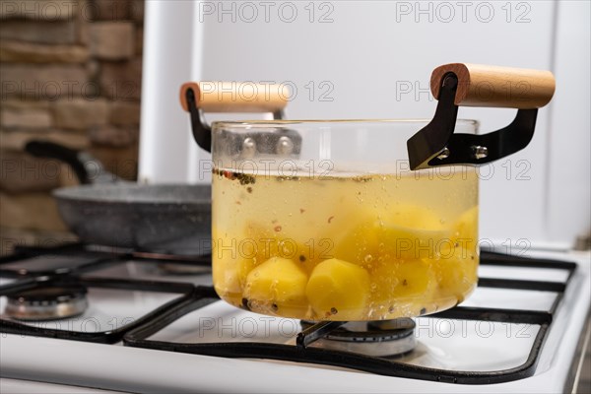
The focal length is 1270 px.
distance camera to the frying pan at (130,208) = 126 cm
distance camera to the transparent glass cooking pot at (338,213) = 95 cm
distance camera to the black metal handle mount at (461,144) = 95 cm
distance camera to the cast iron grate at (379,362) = 93 cm
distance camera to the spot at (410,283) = 96 cm
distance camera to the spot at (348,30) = 151 cm
